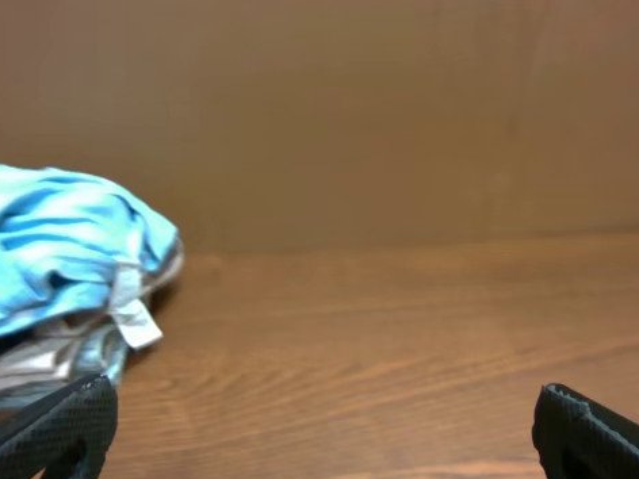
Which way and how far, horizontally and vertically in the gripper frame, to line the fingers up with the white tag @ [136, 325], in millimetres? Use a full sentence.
In the gripper frame, pointing the fingers straight at the white tag @ [136, 325] calls for a shift of 192 millimetres to the left and 192 millimetres down.
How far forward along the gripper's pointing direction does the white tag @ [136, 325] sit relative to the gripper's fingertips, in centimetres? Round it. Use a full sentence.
The approach depth from the fingertips to the white tag @ [136, 325] is about 29 centimetres.
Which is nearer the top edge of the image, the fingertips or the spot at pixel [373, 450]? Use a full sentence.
The fingertips are closer to the top edge than the spot at pixel [373, 450].
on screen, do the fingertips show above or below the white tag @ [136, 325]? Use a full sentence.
In the frame, the fingertips are below the white tag @ [136, 325].
